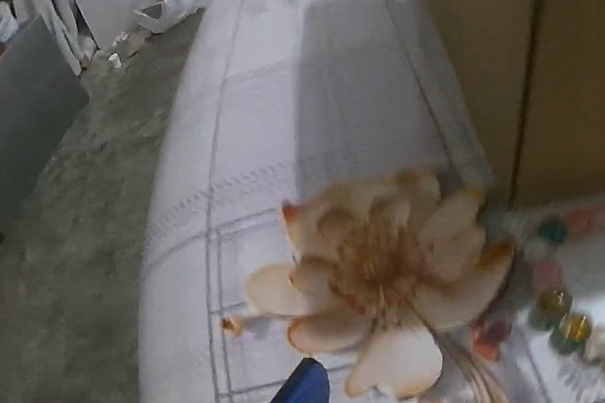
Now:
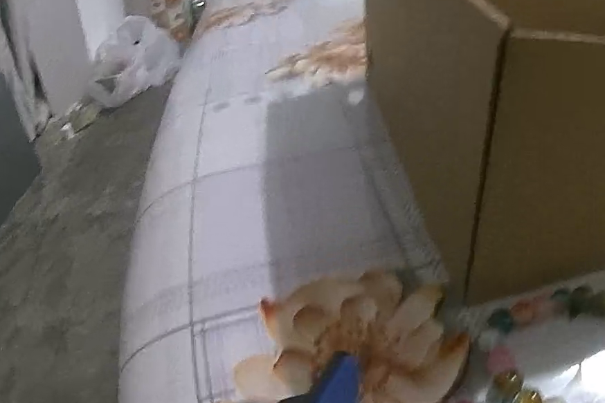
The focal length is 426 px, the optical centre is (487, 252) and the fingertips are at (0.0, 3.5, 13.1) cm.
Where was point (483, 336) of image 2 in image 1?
[530, 246]
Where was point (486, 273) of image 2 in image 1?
[535, 172]
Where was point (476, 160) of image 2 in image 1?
[522, 41]
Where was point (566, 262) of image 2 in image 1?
out of view
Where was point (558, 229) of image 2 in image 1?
out of view
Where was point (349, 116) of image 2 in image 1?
[395, 15]
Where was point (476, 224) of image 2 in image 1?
[527, 116]
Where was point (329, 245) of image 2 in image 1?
[364, 144]
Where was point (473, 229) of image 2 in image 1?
[524, 122]
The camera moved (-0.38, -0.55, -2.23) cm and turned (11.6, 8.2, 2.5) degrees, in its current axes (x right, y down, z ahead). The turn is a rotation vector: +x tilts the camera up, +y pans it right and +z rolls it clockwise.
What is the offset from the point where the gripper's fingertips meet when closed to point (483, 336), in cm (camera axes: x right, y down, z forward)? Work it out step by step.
In image 1: (530, 246)
Lens distortion: small
Without the rotation = (530, 246) rotated by (-11.6, -8.2, -2.5) degrees = (471, 333)
Disparity in x = 471 − 483 = -12 px
Pixels from centre = 471 − 487 = -16 px
Depth = (focal length × move right − pixels from centre × move ahead) ÷ disparity = (426 × (-0.38) − (-16) × (-2.23)) ÷ (-12) = (-161.88 − 35.68) ÷ (-12) = -197.56 ÷ (-12) = 16.5 cm
Right of the camera = (x − centre x) × depth ÷ focal length = (483 − 487) × 16.5 ÷ 426 = -0.2 cm
Down from the camera = (y − centre y) × depth ÷ focal length = (336 − 252) × 16.5 ÷ 426 = 3.3 cm
Offset = (right, down, depth) − fingertips = (-0.2, 3.3, 16.5) − (0.0, 3.5, 13.1) = (-0.2, -0.2, 3.4) cm
Between the fingers? no
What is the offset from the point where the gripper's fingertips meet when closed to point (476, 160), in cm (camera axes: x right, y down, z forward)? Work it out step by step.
In image 1: (522, 41)
Lens distortion: too large to triangulate
Estimated depth ≈ 12.1 cm
Right of the camera = (x − centre x) × depth ÷ focal length = (476 − 487) × 12.1 ÷ 426 = -0.3 cm
Down from the camera = (y − centre y) × depth ÷ focal length = (160 − 252) × 12.1 ÷ 426 = -2.6 cm
Offset = (right, down, depth) − fingertips = (-0.3, -2.6, 12.1) − (0.0, 3.5, 13.1) = (-0.3, -6.1, -1.0) cm
Between the fingers? no
